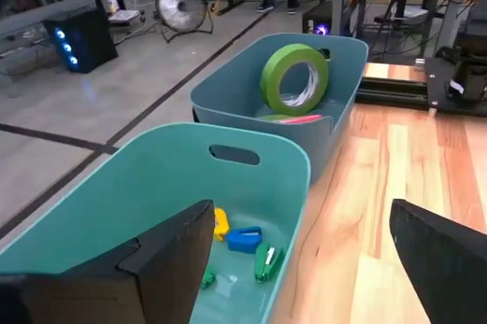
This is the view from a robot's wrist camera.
Ignoring sideways offset, the green tape roll at pixel (294,54) is ahead of the fingertips along the tool axis by 39.7 centimeters.
Ignoring sideways offset, the teal bin at pixel (164,174) is ahead of the fingertips along the tool axis by 21.9 centimeters.
Ignoring sideways offset, the grey-blue bin at pixel (228,99) is ahead of the fingertips along the tool axis by 36.3 centimeters.
Ignoring sideways offset, the blue stapler is ahead of the fingertips along the tool axis by 18.1 centimeters.
The up/down move of the end effector in its own frame that lines it up with the blue stapler is 13.5 centimeters down.
Relative to the gripper, the grey-blue bin at pixel (228,99) is on the left.
In image space, the end effector points at the green tape roll at pixel (294,54) after moving up.
The teal bin at pixel (164,174) lies to the gripper's left.
